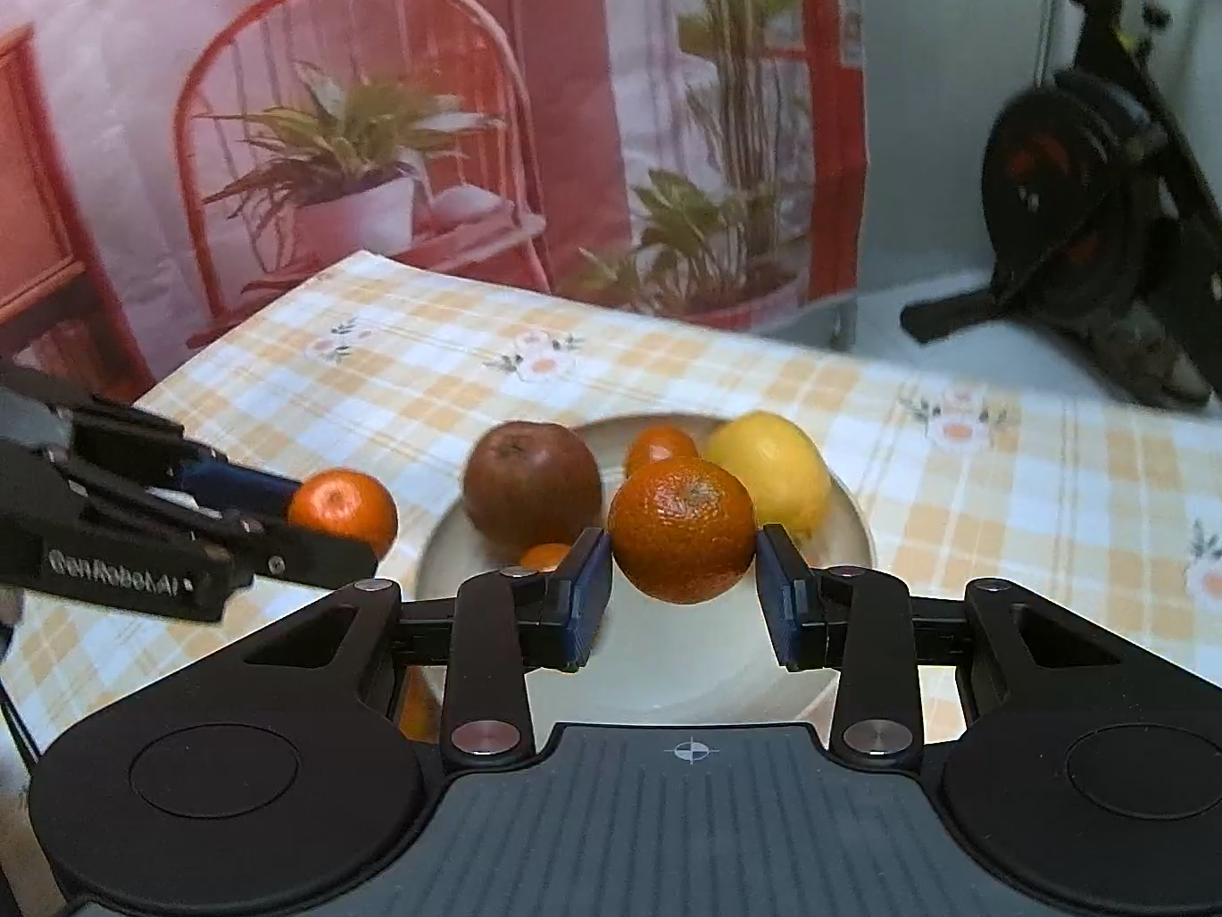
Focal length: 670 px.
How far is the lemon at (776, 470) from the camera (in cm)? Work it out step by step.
Actual span: about 5.7 cm
Opposite edges: (734, 419), (819, 523)
Span in the image = sqrt((819 - 734)^2 + (523 - 419)^2) = 134 px
Distance = focal length * actual span / span in the image = 670 * 5.7 / 134 = 28.5 cm
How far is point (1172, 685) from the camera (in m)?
0.053
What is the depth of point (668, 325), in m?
0.486
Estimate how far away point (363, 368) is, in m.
0.462
